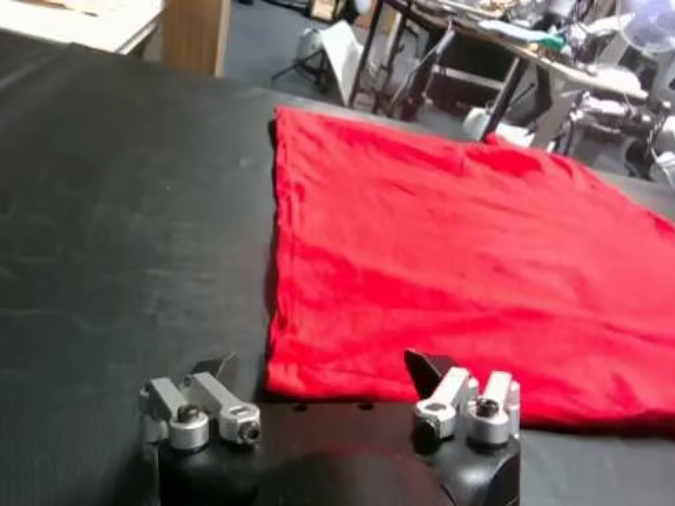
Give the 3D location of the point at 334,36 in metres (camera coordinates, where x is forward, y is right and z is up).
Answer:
(3.065, -0.024, 1.467)

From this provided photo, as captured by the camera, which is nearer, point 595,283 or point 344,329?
point 344,329

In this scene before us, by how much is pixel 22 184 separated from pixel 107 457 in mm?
219

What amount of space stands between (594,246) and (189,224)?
0.41 metres

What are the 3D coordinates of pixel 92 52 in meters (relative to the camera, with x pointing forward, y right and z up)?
(0.526, -0.297, 0.243)

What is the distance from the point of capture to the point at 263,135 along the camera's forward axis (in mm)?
473

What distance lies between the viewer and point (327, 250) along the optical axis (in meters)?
0.33

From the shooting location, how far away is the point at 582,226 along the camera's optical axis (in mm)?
513

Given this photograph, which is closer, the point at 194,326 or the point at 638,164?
the point at 194,326

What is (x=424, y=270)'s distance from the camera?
0.35m

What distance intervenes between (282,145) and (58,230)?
0.772 feet

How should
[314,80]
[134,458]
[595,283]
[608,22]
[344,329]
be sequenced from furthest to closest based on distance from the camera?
[314,80] → [608,22] → [595,283] → [344,329] → [134,458]

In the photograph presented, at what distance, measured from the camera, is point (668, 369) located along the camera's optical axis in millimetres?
347

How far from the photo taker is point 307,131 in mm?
494

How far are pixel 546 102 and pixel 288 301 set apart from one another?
10.108 ft

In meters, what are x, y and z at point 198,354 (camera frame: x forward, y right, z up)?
(0.234, -0.074, -0.053)

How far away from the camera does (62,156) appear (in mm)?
342

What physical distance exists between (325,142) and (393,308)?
0.24 metres

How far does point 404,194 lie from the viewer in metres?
0.45

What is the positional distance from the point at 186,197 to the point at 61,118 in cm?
15.4

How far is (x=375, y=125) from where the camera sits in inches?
21.63

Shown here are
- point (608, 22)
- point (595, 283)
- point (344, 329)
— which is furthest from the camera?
point (608, 22)

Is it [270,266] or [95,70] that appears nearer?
[270,266]
